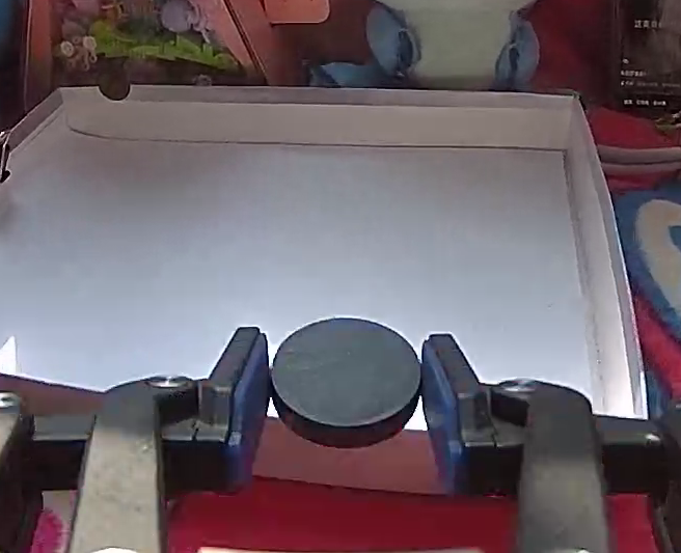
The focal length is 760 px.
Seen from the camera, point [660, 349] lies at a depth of 29 centimetres.
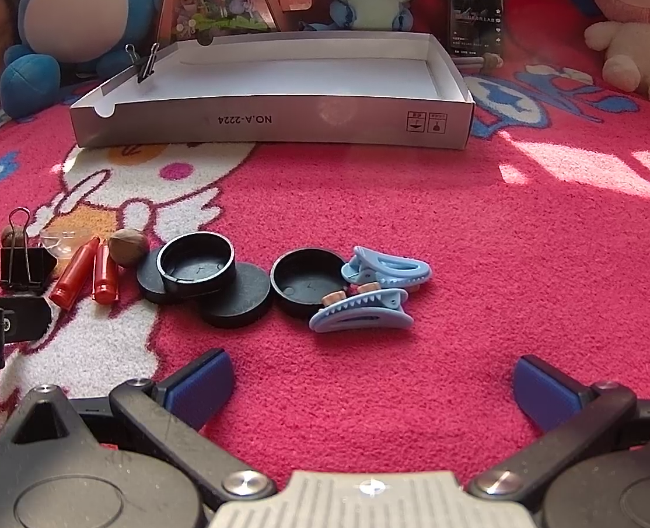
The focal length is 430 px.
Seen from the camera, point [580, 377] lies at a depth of 14 centimetres.
